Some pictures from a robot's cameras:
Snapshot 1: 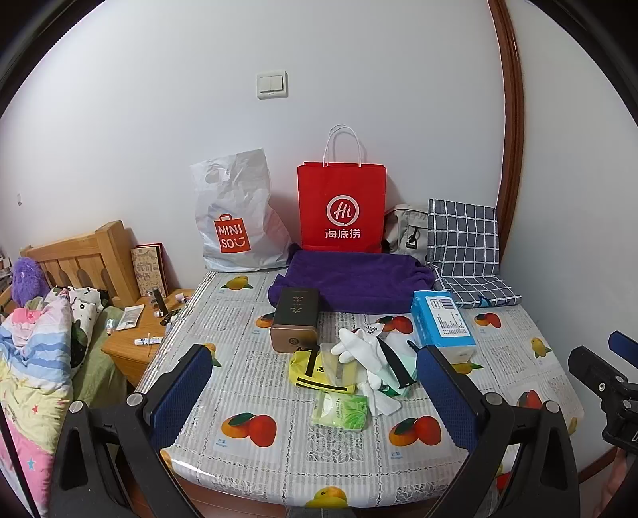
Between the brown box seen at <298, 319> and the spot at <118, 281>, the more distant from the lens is the spot at <118, 281>.
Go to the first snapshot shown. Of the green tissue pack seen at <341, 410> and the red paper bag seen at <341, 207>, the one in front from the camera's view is the green tissue pack.
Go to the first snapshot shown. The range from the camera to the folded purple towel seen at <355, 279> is 626 millimetres.
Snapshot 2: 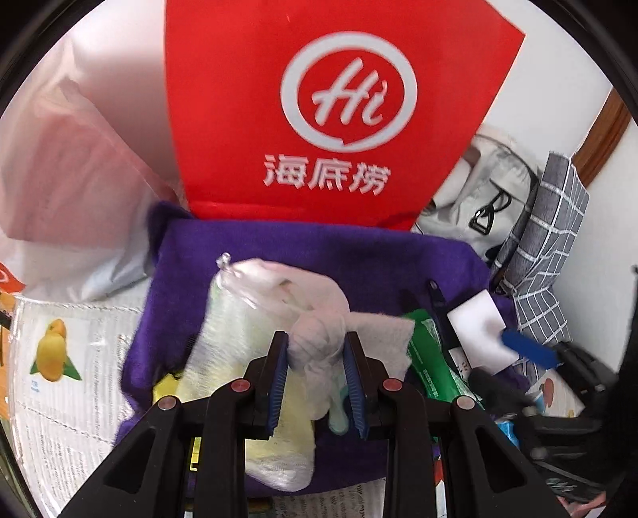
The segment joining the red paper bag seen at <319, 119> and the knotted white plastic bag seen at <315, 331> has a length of 126 millimetres.
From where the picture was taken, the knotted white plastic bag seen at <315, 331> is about 119 millimetres away.
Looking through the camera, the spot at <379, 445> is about 158 millimetres away.
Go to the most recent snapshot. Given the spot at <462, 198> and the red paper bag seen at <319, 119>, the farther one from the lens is the spot at <462, 198>.
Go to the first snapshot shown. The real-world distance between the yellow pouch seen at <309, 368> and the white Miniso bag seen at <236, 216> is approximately 379 millimetres.
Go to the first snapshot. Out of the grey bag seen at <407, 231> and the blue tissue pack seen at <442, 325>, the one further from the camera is the grey bag.
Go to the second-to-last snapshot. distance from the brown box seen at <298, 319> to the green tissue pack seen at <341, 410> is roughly 177 millimetres
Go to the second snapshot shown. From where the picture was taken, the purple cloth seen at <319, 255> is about 220 millimetres away.
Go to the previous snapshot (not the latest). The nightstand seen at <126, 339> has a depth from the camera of 649 millimetres.
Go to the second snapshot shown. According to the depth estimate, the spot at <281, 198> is 188 millimetres from the camera.
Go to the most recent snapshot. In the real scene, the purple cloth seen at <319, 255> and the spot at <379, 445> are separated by 172 millimetres, point to point.
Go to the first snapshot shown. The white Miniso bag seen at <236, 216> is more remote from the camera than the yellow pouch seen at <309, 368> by 162 millimetres.
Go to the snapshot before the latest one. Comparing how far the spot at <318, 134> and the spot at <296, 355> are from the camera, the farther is the spot at <318, 134>.
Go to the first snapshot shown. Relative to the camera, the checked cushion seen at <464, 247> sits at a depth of 598 millimetres.
